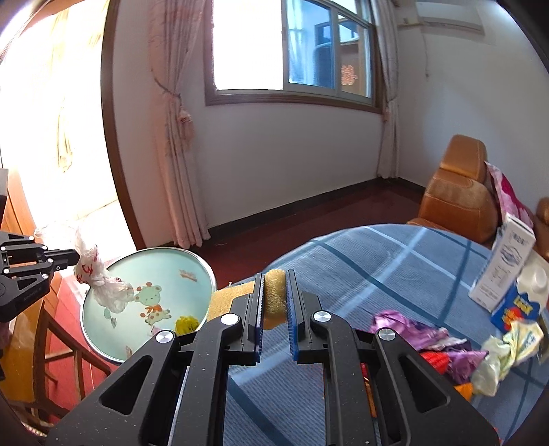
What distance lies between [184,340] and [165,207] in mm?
1155

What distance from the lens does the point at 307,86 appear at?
1333 mm

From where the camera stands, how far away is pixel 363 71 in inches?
63.92

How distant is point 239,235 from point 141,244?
677mm

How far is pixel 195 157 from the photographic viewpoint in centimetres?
108.5

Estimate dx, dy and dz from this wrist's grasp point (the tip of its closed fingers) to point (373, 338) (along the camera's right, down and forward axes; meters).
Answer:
(0.037, 0.006, -0.065)

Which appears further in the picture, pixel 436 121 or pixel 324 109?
pixel 436 121

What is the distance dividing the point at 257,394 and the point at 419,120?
104.05 inches

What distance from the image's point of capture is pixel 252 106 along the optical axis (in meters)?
1.138

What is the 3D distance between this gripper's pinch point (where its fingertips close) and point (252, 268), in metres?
1.097

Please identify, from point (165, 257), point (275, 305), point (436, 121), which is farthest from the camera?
point (436, 121)

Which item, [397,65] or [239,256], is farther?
[397,65]

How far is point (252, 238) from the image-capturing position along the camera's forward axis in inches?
57.55

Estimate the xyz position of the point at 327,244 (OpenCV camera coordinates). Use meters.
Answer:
(0.084, 0.029, 0.310)

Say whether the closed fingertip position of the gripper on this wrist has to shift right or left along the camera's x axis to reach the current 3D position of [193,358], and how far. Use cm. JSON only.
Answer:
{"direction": "left", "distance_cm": 2.5}

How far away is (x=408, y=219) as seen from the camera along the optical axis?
1652 millimetres

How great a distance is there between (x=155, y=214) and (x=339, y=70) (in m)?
1.831

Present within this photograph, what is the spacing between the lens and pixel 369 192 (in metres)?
2.158

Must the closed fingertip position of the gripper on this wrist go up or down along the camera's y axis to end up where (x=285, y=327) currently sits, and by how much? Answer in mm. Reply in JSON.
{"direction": "down", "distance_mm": 66}

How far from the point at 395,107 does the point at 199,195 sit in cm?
217.7

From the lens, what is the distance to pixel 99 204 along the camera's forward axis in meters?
2.078

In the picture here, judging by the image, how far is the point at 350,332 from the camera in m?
0.065

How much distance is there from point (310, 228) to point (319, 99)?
1.001 m

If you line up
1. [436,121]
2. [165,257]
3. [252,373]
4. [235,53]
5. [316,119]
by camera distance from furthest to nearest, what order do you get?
[436,121] > [316,119] > [235,53] > [165,257] > [252,373]

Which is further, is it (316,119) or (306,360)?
(316,119)

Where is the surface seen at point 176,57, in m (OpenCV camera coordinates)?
(-0.441, -0.778, 0.677)

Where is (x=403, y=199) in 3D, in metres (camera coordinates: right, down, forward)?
(1.462, -0.289, 2.016)
